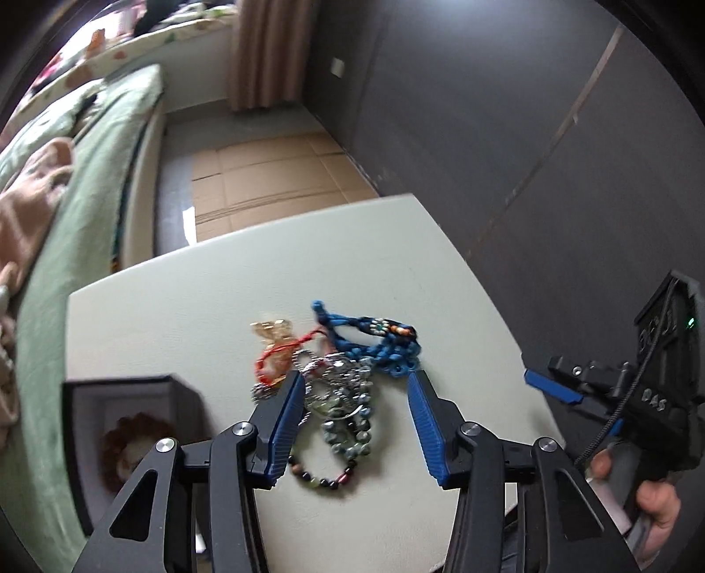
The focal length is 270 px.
**Question:** Does the point at 198,407 lie beyond 30 centimeters of the camera?
**Answer:** No.

**Question:** distance from camera to the point at 465,186, in centimeters? No need to be exact.
**Answer:** 63 centimeters.

**Question:** From where this photo was taken, how far away is the point at 263,417, in centimeters? No need to be exact.
**Answer:** 8 centimeters.

**Question:** Tell me the distance from the viewpoint to the point at 192,158. In centimeters, please. No need to be exact.
**Answer:** 93 centimeters.

